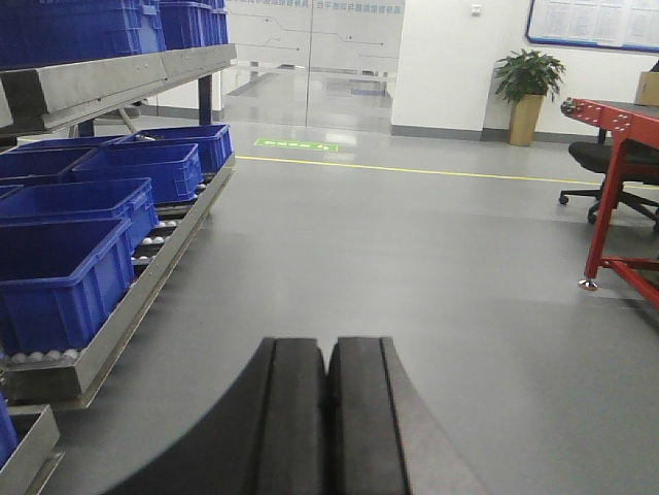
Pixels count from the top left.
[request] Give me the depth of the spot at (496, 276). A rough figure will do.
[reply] 234 centimeters
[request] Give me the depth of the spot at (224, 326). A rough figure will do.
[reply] 179 centimeters
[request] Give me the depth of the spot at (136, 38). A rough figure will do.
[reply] 141 centimeters
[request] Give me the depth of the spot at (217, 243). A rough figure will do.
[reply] 247 centimeters
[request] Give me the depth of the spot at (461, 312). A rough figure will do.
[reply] 200 centimeters
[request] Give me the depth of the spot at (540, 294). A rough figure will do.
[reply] 220 centimeters
